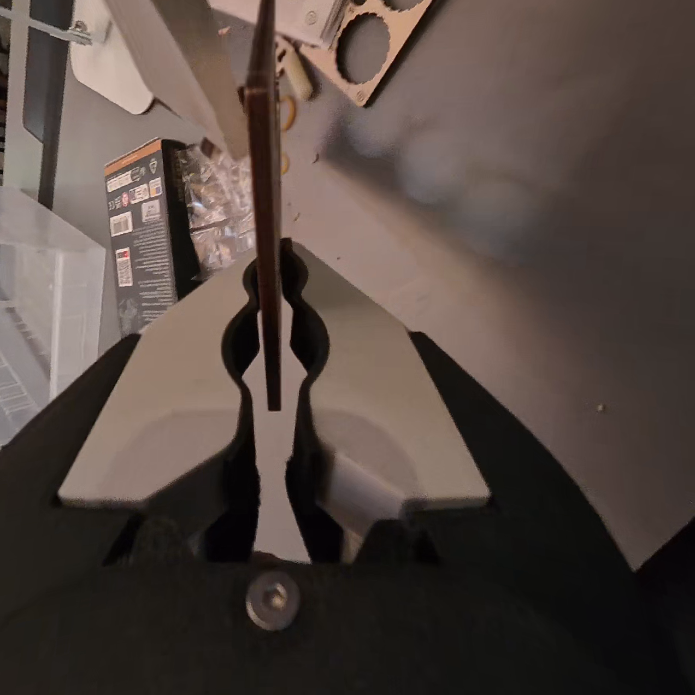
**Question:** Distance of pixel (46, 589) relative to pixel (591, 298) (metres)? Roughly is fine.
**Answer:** ~0.19 metres

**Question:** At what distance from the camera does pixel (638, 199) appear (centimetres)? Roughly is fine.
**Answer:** ~17 centimetres

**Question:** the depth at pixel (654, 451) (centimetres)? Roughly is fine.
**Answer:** ~19 centimetres

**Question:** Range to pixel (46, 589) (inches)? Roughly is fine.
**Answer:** ~2 inches

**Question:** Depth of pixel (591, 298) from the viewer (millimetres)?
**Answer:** ~185 millimetres

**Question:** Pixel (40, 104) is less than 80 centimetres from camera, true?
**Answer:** yes

